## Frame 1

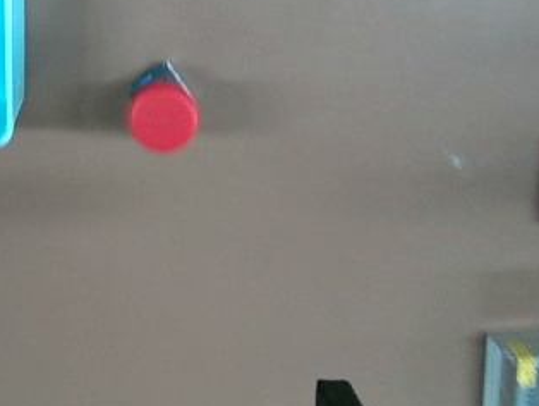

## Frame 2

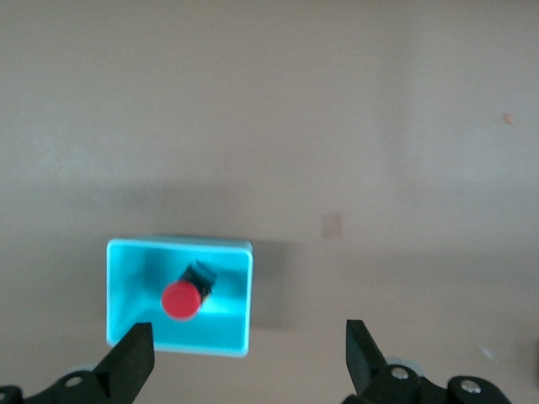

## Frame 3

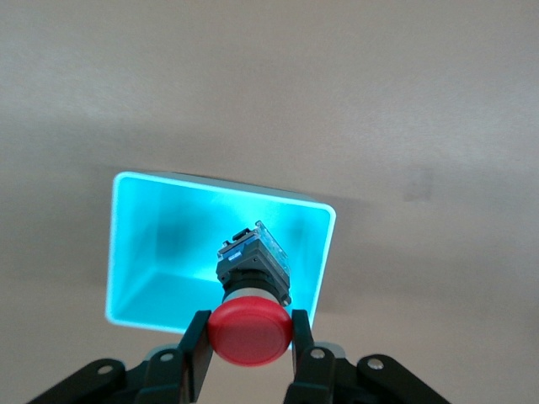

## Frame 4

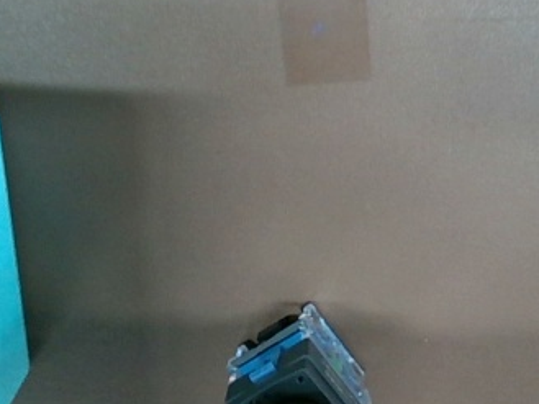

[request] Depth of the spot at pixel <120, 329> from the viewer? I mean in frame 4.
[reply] 20.9 cm
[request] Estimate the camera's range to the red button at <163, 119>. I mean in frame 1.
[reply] 35.3 cm
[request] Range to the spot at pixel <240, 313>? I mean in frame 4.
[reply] 20.4 cm
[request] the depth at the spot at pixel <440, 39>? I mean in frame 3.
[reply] 25.4 cm
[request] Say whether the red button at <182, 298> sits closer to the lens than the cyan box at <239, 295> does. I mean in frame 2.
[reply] yes
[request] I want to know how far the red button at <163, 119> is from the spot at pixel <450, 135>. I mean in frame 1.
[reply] 20.8 cm
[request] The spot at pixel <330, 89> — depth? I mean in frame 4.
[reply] 18.1 cm
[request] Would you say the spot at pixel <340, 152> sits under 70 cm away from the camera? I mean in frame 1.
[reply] yes
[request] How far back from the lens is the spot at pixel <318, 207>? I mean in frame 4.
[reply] 19.1 cm
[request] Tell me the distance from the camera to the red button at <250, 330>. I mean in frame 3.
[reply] 14.0 cm
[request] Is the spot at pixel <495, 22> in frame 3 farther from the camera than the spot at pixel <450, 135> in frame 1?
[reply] no
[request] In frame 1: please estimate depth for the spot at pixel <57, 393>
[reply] 48.7 cm
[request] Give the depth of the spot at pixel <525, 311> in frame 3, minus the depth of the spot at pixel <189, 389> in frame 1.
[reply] -19.5 cm
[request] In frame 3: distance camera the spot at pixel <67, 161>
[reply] 27.1 cm
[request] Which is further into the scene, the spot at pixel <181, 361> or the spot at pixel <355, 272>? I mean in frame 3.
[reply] the spot at pixel <355, 272>
